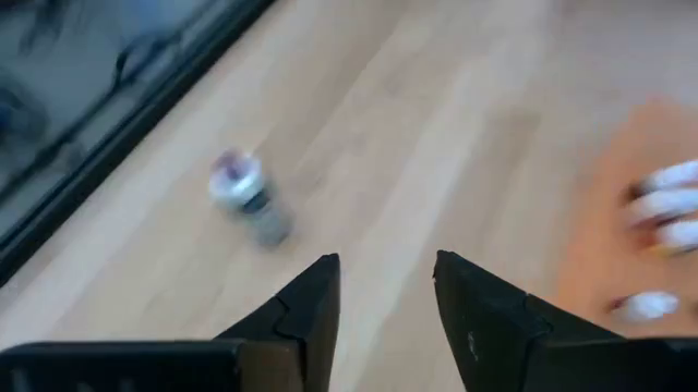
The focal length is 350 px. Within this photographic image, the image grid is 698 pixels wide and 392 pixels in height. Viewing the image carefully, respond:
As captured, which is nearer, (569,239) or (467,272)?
(467,272)

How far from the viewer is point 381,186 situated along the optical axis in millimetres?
333

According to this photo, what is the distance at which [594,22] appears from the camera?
1.398ft

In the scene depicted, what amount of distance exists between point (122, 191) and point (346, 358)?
263 mm

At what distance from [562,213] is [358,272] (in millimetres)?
190

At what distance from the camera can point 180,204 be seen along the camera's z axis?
0.330 metres

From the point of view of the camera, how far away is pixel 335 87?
390 millimetres

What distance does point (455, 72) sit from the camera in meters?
0.395

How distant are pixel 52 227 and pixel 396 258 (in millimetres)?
312

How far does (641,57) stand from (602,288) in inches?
11.40

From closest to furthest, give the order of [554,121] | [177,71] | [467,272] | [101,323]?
[467,272]
[101,323]
[554,121]
[177,71]

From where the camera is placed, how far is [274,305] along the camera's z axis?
7.1 cm

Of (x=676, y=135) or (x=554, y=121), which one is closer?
(x=676, y=135)

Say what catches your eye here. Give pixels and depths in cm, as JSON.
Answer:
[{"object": "blurred bottle", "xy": [249, 198], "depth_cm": 23.4}]

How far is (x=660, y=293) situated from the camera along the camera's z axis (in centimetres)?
28.1

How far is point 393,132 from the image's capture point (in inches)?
14.19

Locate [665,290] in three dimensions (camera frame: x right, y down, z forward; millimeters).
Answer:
(253, 73, 282)

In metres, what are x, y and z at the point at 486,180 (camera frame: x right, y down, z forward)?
(0.127, -0.019, 0.332)
